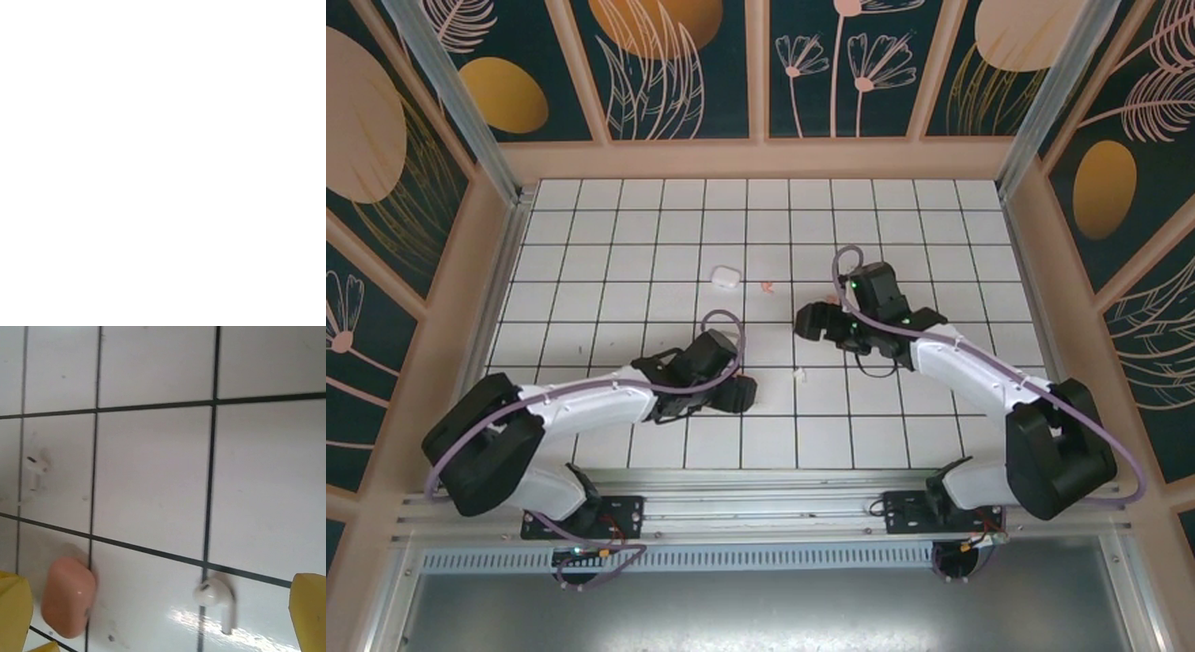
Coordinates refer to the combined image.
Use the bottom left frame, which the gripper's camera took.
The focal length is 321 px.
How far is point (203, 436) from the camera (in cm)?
19.9
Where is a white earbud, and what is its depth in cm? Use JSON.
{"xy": [218, 596], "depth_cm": 18.4}
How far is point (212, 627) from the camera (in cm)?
19.5
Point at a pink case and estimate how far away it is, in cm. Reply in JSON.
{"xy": [68, 596], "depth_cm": 24.4}
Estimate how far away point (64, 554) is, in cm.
27.3
